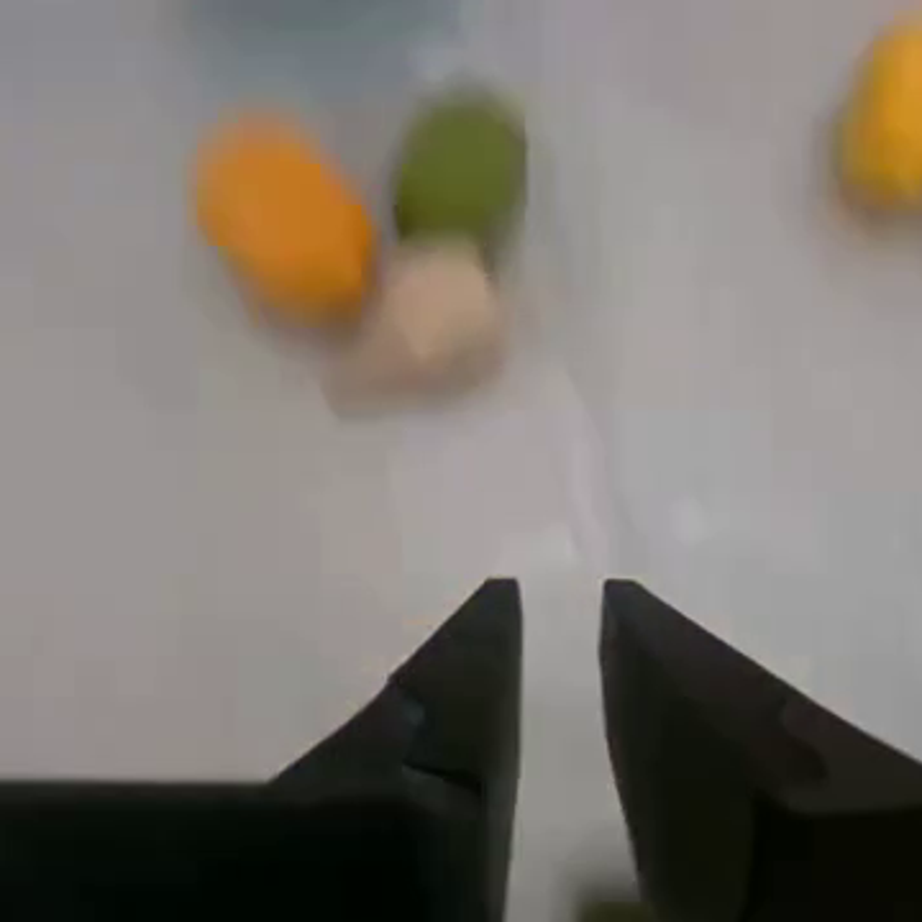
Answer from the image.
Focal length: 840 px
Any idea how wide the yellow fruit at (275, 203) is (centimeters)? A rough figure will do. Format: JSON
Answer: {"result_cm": 4}
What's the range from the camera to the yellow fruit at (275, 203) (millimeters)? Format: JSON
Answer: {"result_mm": 254}
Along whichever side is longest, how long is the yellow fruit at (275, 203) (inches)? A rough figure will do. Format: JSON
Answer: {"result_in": 3}
